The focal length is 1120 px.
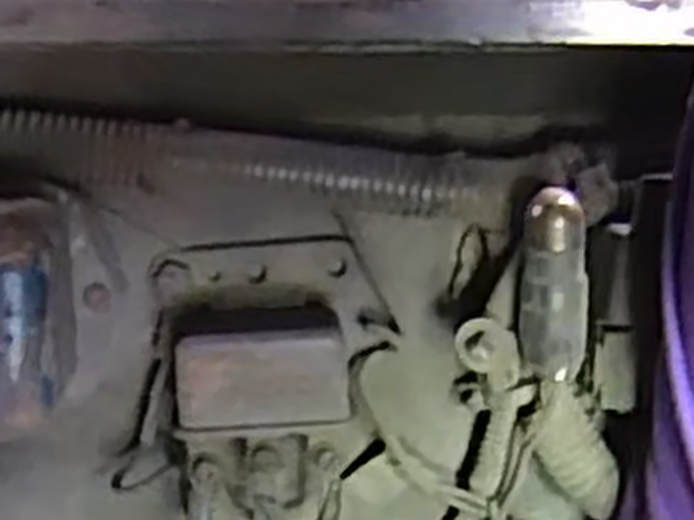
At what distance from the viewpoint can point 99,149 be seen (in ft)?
1.001

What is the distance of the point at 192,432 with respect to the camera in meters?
0.309

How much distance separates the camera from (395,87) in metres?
0.321

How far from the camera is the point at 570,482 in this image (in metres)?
0.328

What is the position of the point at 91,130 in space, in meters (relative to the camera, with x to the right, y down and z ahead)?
(-0.069, -0.035, 0.306)

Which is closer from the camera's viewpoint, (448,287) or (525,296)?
(525,296)

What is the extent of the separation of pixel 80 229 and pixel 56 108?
3.7cm

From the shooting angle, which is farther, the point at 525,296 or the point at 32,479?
the point at 32,479

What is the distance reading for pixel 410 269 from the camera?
1.118ft

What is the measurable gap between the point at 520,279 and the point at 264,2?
108 millimetres

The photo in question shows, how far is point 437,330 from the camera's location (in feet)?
1.122

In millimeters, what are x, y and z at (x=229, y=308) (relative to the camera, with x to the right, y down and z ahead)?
(-35, 14, 330)

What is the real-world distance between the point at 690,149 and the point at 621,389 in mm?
79

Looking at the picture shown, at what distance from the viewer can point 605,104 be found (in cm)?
32.7

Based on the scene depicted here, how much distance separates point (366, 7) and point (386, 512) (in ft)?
0.506

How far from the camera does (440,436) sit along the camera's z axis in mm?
346

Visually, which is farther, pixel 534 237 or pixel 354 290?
pixel 354 290

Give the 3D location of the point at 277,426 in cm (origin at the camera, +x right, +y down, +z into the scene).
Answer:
(-1.9, 4.6, 30.9)

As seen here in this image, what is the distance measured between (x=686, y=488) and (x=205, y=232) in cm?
15.3

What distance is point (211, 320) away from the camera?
1.078 feet

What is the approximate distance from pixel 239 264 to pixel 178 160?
0.135 feet
